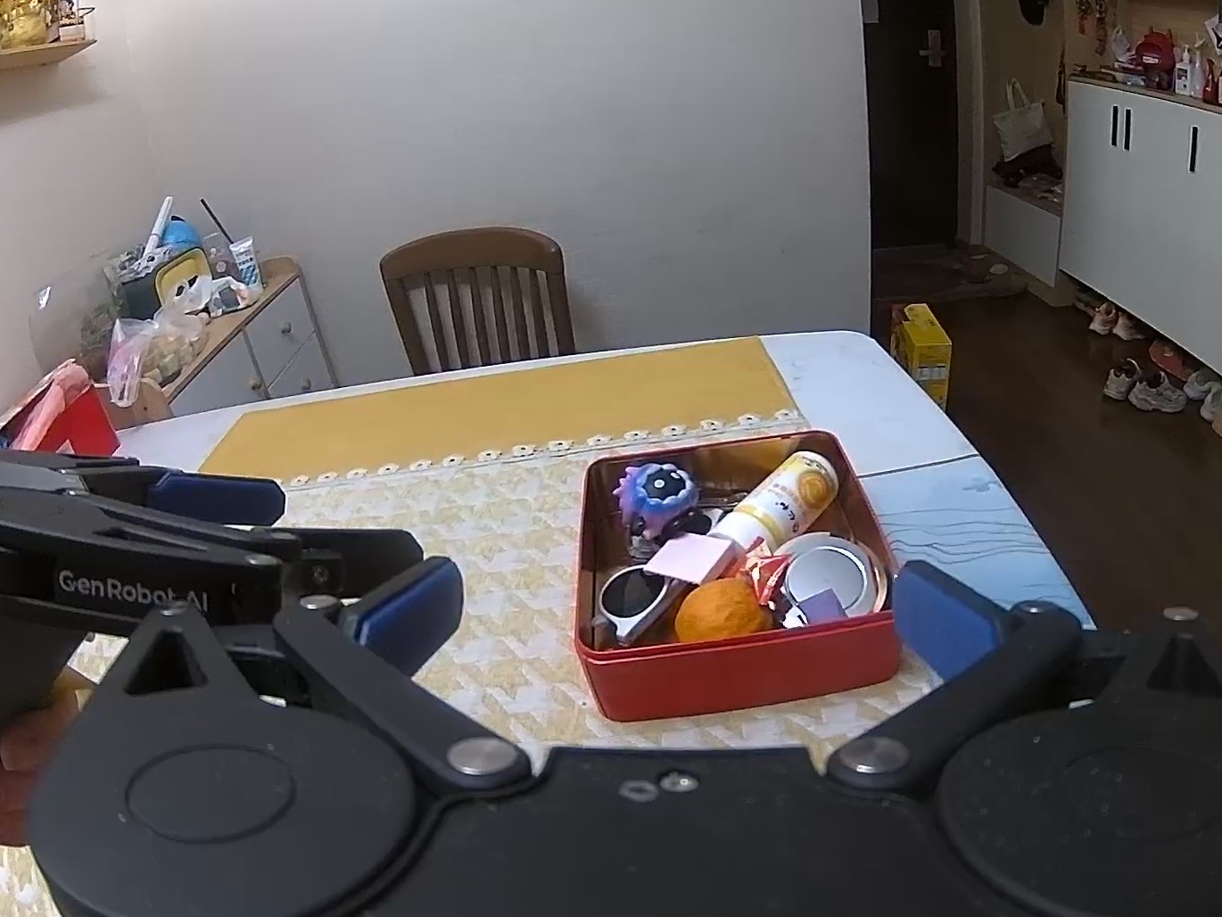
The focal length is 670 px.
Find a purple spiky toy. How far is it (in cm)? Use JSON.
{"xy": [657, 491], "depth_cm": 41.2}
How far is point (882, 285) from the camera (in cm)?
269.2
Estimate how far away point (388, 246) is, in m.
1.286
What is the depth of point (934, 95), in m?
2.696
